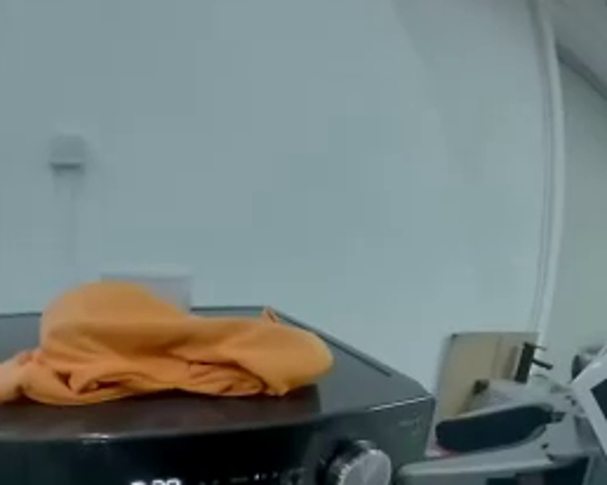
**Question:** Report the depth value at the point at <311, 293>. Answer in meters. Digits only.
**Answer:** 1.149

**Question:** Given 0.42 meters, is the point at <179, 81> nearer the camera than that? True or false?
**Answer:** False.

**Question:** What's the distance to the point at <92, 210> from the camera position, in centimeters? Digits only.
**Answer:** 85.5

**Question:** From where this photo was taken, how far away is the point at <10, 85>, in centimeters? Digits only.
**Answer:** 75.5

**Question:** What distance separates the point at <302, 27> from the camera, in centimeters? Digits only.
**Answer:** 112.7

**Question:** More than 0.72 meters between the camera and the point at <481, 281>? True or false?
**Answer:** True.

